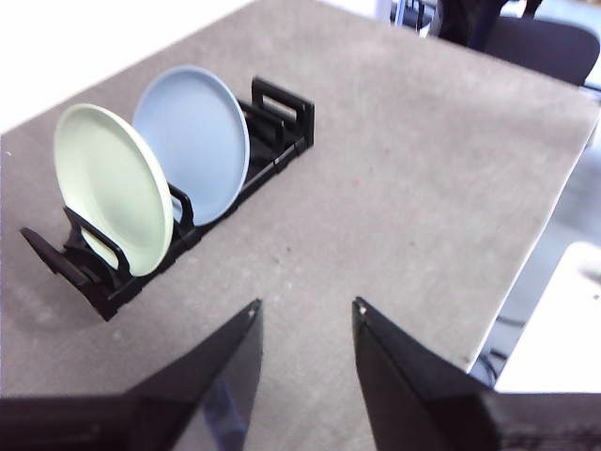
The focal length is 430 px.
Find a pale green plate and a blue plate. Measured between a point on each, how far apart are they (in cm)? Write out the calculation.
Pale green plate: pixel (111, 184), depth ≈ 51.4 cm
Blue plate: pixel (196, 140), depth ≈ 56.0 cm
Offset in the image plane ≈ 11.0 cm
Depth offset = 56.0 - 51.4 = 4.6 cm
Distance = √(offset in the image plane² + depth offset²) = √(11.0² + 4.6²) = 11.9 cm
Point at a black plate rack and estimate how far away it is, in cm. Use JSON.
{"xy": [282, 108], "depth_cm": 71.8}
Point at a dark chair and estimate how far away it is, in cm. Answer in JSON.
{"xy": [540, 42], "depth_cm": 139.2}
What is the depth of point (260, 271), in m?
0.540
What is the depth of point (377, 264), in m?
0.545
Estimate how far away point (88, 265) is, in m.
0.521
